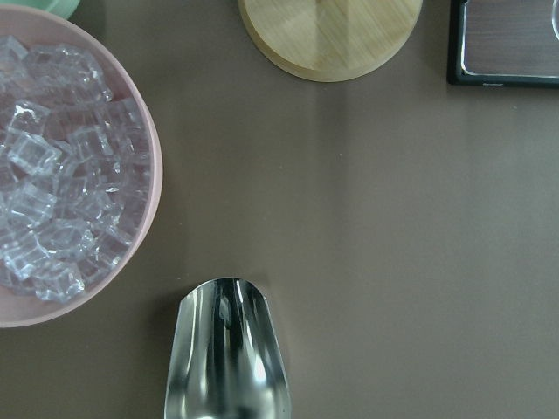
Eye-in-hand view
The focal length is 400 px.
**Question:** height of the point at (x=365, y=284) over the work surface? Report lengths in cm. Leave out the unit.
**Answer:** 0.0

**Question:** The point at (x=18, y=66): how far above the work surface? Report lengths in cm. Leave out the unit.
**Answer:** 6.2

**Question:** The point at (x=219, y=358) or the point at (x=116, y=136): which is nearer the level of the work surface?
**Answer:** point at (x=219, y=358)

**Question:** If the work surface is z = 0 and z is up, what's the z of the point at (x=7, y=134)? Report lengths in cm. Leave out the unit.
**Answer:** 5.0

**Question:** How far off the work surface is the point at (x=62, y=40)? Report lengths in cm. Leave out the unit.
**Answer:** 7.5

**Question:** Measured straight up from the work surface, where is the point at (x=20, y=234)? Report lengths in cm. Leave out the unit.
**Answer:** 6.4

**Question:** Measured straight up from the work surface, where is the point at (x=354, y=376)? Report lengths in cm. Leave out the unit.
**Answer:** 0.0

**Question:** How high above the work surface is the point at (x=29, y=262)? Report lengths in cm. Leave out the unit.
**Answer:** 6.9

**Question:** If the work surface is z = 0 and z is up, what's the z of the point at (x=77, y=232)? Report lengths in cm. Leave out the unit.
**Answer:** 6.2

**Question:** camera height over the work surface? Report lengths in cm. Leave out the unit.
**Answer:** 34.5

